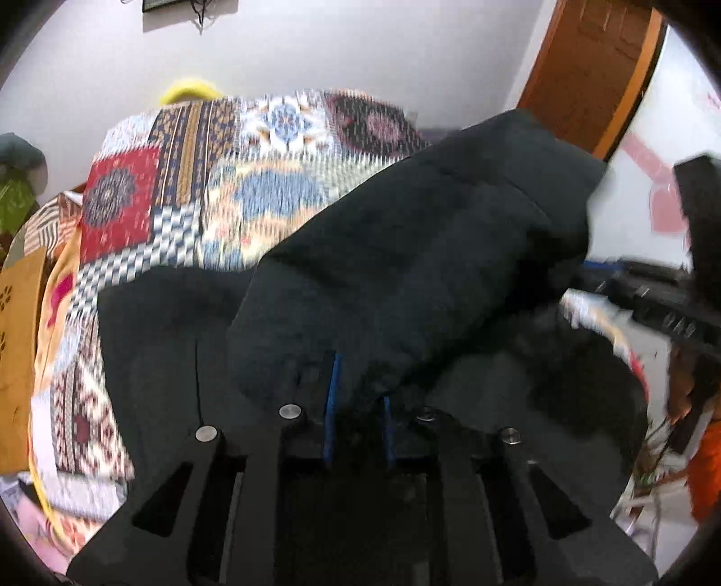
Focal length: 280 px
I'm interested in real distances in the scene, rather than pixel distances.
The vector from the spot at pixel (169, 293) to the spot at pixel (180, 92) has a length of 119.9 centimetres.
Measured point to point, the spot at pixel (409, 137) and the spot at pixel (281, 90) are 88.0 centimetres apart.
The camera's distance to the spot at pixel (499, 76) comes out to 131.8 centimetres.
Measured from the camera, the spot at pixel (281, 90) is 103.4 centimetres away.
